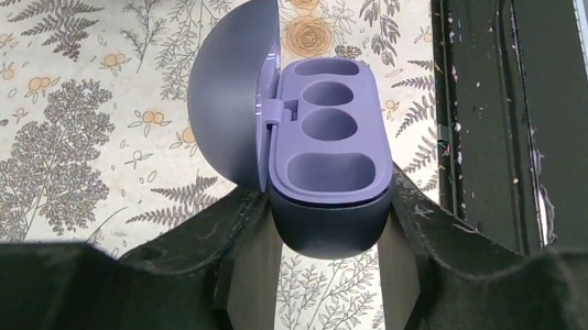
[INFO] gripper opening for the case near (287,125): 5.6 centimeters
[INFO] the case near (287,125) depth (from camera): 11.1 centimeters
